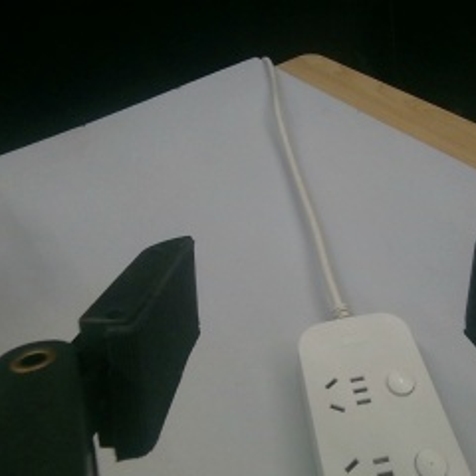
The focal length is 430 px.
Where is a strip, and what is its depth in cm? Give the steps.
Pixel: (375, 397)
Opposite edges: (311, 413), (436, 391)
Size in pixels = sqrt((436 - 311)^2 + (413 - 391)^2) = 127 px
True size ≈ 6.7 cm
Depth = focal length * true size / size in pixels = 430 * 6.7 / 127 = 22.7 cm
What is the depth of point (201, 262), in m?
0.34
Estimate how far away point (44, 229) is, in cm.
37.2
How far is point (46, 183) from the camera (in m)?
0.42
